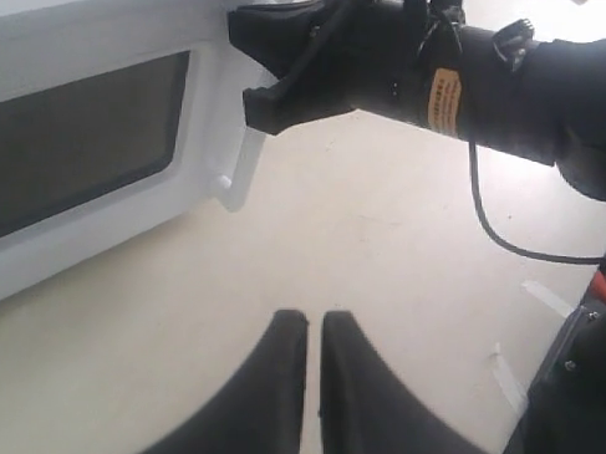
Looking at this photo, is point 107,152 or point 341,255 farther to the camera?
point 341,255

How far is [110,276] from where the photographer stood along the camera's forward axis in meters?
0.523

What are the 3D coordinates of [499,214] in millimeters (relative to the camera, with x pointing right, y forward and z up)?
(224, 690, 14)

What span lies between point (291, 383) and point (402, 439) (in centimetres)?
2.1

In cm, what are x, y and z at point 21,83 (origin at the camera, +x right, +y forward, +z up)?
(-14.4, 32.1, 7.3)

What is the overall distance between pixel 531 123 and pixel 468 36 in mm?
57

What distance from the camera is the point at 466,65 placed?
0.314 meters

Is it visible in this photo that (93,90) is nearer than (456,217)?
Yes

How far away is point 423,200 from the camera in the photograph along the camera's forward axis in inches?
26.47

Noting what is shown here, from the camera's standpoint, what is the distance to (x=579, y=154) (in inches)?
11.48

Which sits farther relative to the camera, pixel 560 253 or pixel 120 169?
pixel 560 253

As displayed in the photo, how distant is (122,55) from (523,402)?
1.464 ft

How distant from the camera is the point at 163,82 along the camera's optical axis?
403 mm

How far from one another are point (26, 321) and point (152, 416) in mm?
123

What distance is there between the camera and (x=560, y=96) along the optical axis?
29.0 cm

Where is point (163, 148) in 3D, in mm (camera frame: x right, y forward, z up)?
(-105, 464, 59)

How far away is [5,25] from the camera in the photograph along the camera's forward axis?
0.288 m

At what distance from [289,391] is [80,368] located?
0.425m

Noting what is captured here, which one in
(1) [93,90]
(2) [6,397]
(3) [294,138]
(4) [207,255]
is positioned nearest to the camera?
(1) [93,90]

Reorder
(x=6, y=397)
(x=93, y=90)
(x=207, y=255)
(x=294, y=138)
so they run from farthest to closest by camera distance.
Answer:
(x=294, y=138), (x=207, y=255), (x=6, y=397), (x=93, y=90)

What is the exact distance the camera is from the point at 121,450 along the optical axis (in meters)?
0.440

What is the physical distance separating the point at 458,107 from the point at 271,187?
1.081 feet

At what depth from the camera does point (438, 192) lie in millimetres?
686
